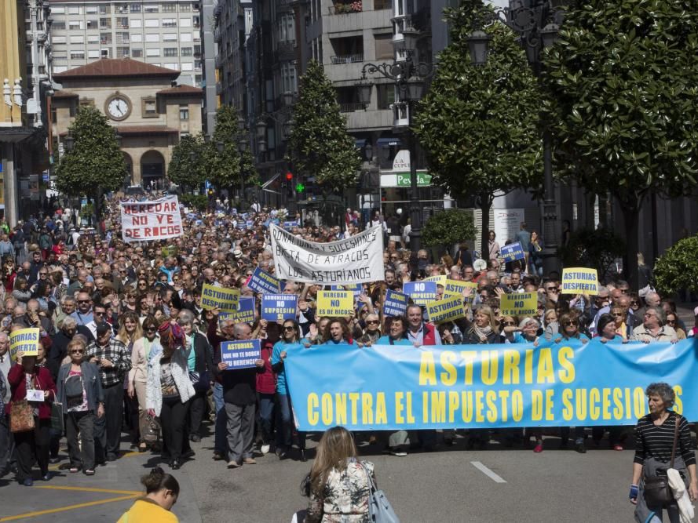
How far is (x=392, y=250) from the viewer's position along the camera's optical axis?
29.7 m

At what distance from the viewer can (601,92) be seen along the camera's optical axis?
19.4 metres

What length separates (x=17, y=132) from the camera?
73785 millimetres

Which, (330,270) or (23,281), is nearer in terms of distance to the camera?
(330,270)

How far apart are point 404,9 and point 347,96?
11350mm

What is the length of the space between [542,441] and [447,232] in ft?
65.8

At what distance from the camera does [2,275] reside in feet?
82.8

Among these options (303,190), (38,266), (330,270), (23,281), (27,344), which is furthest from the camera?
(303,190)

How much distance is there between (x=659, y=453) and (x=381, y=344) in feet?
18.4

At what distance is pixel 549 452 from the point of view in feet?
47.4

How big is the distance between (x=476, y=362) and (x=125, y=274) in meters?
14.6

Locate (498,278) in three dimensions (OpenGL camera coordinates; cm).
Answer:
(269, -31, -2380)

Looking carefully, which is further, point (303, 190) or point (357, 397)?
point (303, 190)

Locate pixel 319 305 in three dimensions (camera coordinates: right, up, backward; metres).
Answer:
(-0.38, -0.56, -16.78)

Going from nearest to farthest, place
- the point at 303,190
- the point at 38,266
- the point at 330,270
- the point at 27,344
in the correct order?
the point at 27,344 < the point at 330,270 < the point at 38,266 < the point at 303,190

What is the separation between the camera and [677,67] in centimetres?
1938

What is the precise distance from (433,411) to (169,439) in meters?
2.88

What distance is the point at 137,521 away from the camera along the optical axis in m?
7.13

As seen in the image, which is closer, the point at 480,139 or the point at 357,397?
the point at 357,397

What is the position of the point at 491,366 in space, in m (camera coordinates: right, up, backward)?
(1.54, -1.14, -14.33)

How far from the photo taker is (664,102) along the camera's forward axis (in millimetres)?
19272

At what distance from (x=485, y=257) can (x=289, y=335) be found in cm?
1808

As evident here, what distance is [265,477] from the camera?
13.7m
